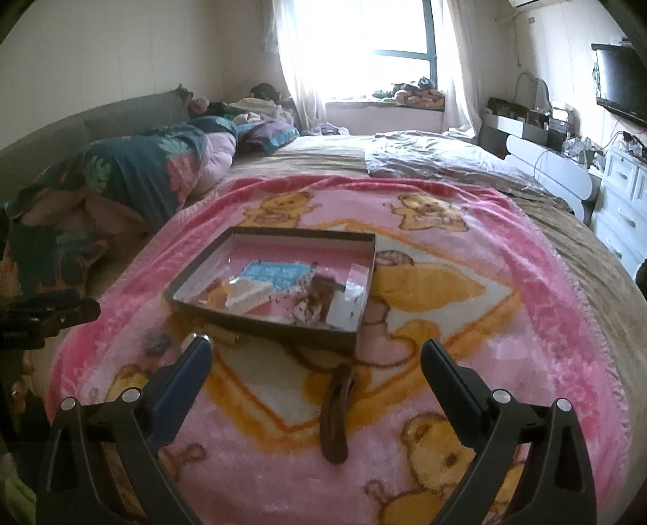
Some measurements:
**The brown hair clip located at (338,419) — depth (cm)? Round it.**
Around 21 cm.

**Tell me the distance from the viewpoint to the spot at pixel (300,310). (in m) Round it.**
Maybe 0.31 m.

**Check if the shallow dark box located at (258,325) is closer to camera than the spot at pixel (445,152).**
Yes.

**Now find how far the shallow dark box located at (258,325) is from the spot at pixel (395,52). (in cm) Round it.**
It comes to 345 cm.

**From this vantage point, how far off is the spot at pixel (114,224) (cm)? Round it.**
I'd say 53 cm.

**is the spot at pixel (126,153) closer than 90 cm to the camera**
Yes.

